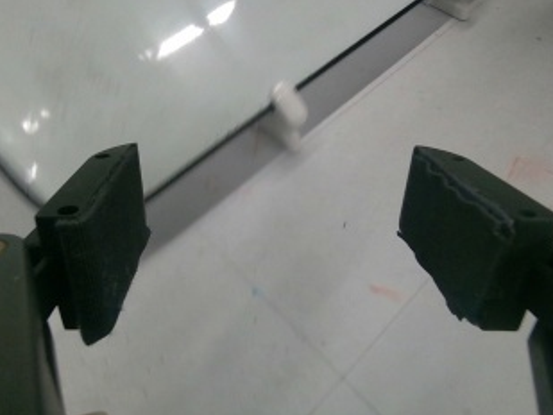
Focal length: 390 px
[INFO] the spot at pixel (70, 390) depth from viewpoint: 0.149 meters.
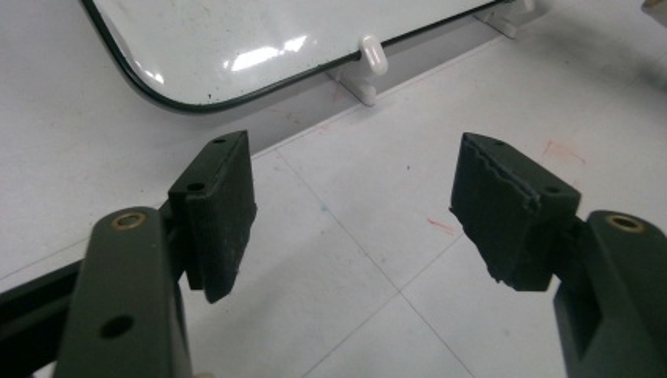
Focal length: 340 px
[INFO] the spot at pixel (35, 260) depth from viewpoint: 0.129 meters.
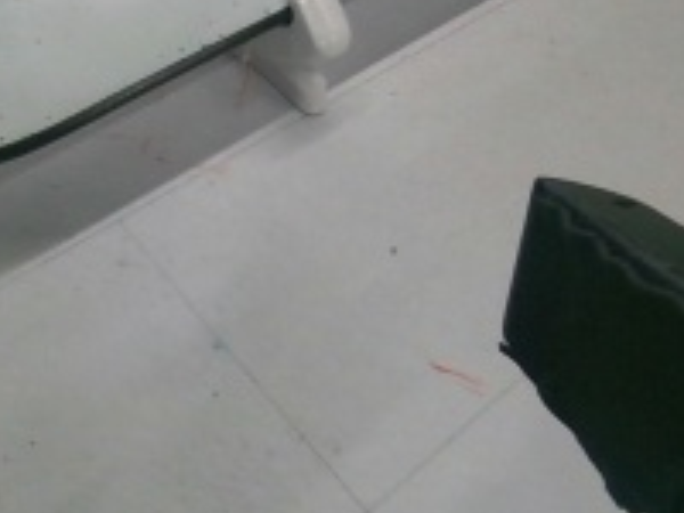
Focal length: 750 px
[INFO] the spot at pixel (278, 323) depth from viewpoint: 0.182 meters.
